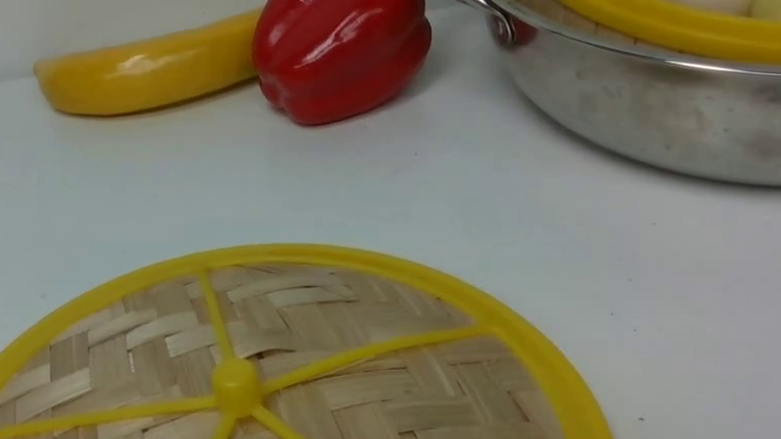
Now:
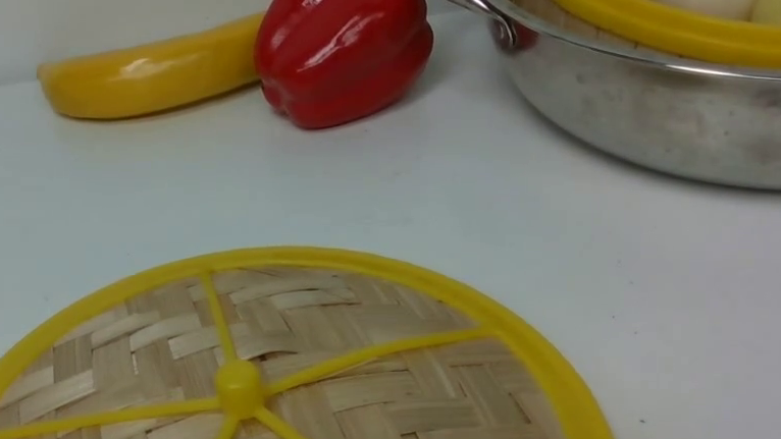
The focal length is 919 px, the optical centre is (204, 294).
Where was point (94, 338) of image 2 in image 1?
[90, 336]
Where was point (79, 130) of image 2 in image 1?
[76, 127]
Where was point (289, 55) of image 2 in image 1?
[287, 51]
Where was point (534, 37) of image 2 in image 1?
[533, 32]
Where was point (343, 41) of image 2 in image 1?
[341, 37]
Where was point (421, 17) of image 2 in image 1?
[420, 13]
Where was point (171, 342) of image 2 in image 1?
[168, 340]
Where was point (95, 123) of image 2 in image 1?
[92, 120]
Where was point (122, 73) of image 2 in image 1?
[120, 70]
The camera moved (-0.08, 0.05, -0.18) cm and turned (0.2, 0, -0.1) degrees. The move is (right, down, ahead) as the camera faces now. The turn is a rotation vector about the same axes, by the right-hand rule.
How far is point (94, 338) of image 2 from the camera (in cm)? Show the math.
Same point in image 1: (90, 336)
Lens distortion: small
With the camera's turn undone = (90, 336) rotated by (-0.2, 0, 0.1) degrees = (90, 339)
Disparity in x = 90 - 94 = -4 px, too small to triangulate
Depth ≈ 35.0 cm
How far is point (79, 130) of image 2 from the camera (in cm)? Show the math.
Same point in image 1: (76, 127)
Lens distortion: small
With the camera's turn undone = (76, 127) rotated by (-0.2, 0, 0.1) degrees = (76, 130)
Disparity in x = 76 - 79 = -3 px, too small to triangulate
Depth ≈ 51.0 cm
